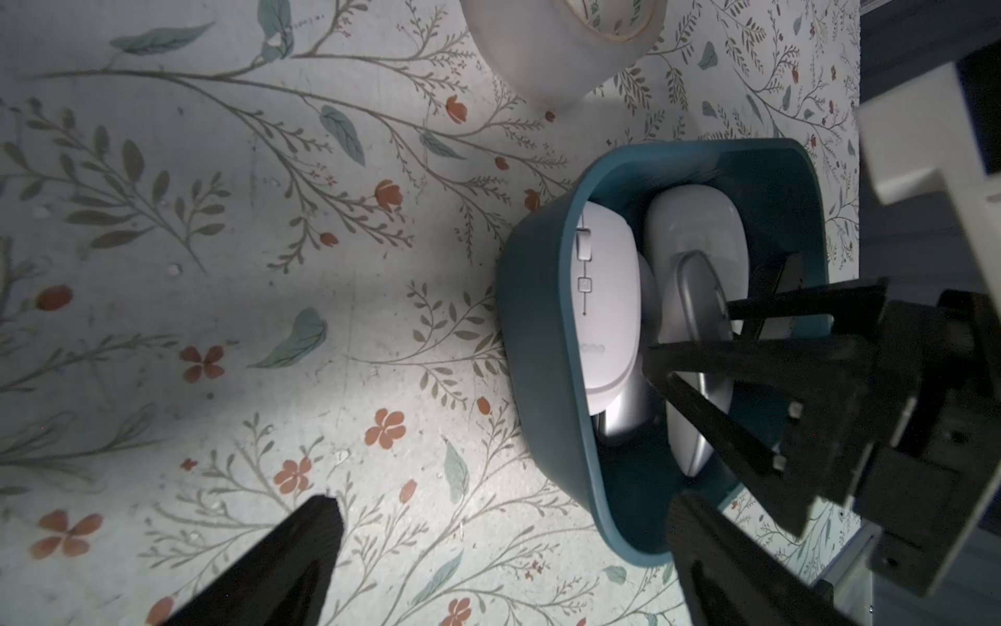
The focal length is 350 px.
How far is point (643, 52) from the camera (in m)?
0.17
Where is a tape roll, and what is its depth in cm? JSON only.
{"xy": [554, 46], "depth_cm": 15.4}
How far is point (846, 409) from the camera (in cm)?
11.0
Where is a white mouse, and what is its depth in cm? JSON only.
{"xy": [606, 262], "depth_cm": 16.0}
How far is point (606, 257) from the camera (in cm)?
16.1
